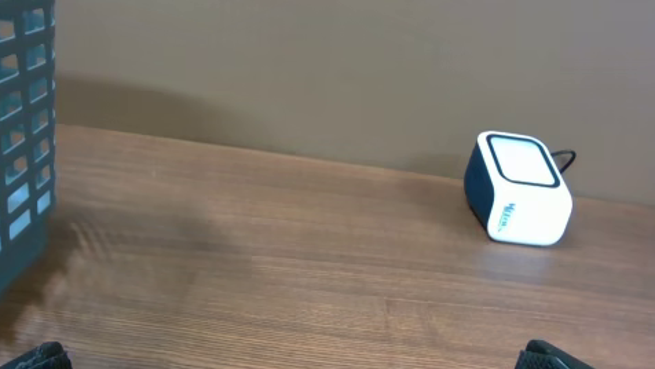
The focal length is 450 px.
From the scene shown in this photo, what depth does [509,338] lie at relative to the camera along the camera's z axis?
0.369m

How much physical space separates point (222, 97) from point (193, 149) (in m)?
0.080

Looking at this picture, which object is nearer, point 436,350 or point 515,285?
point 436,350

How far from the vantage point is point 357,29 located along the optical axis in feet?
1.843

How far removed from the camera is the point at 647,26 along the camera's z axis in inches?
22.25

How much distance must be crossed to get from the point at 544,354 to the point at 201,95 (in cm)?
57.3

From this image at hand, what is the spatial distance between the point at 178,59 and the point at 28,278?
343mm

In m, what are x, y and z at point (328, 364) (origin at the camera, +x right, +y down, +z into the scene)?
(0.000, 0.127, 0.310)

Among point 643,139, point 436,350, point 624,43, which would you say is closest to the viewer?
point 436,350

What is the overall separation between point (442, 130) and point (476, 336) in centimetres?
32.9

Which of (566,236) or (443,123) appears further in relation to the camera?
(443,123)

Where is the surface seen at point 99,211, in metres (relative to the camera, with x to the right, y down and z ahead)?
(-0.226, 0.026, 0.426)

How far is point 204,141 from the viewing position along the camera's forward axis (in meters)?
0.628

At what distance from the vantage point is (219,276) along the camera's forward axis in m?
0.374

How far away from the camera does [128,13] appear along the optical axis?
21.58 inches

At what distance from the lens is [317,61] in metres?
0.580

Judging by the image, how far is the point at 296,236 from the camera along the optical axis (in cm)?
44.9

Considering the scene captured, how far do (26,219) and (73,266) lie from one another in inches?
2.23

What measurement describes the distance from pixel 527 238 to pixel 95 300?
43.7cm

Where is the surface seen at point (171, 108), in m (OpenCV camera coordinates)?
(-0.215, -0.105, 0.605)

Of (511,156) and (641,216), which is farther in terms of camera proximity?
(641,216)

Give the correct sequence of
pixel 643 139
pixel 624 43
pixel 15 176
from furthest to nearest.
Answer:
1. pixel 643 139
2. pixel 624 43
3. pixel 15 176

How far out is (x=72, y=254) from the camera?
14.30 inches
